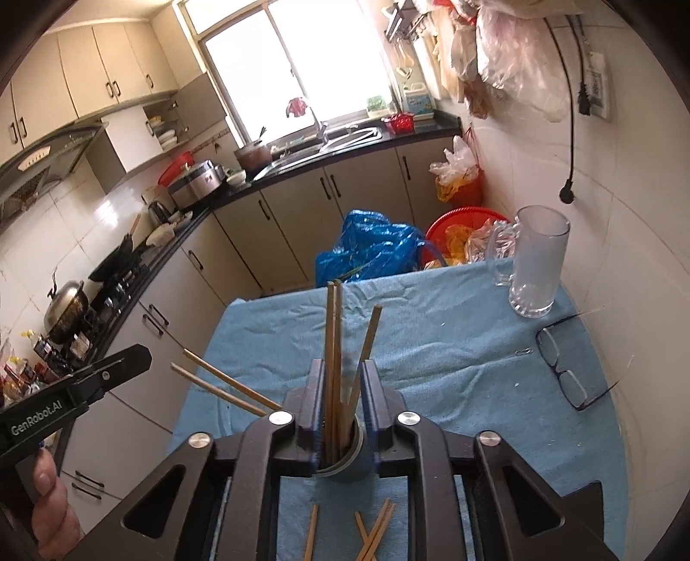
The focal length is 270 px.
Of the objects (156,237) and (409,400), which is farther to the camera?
(156,237)

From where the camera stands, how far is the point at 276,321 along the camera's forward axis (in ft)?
1.683

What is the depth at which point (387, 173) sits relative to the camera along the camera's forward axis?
117.6cm

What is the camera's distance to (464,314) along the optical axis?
381 millimetres

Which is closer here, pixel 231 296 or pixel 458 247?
pixel 458 247

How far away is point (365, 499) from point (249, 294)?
5.249 feet

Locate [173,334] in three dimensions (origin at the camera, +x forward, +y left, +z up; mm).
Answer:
(1025, 760, -163)

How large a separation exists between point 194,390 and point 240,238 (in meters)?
1.258

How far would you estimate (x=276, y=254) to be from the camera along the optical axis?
1593mm

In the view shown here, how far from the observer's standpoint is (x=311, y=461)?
0.066 meters

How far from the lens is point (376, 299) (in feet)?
1.530

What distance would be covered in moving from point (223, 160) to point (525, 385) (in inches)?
82.11

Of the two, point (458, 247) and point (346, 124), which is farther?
point (346, 124)

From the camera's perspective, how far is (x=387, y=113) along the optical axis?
1379 millimetres

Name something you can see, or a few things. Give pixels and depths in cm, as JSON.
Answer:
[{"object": "cloth", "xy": [453, 345], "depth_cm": 35.0}, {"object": "cup", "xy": [345, 462], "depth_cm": 20.8}]

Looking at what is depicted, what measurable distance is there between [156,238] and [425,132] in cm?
149.5

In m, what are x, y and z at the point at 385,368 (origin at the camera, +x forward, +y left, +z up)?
(0.359, -0.063, -0.098)

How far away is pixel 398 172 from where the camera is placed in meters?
1.165
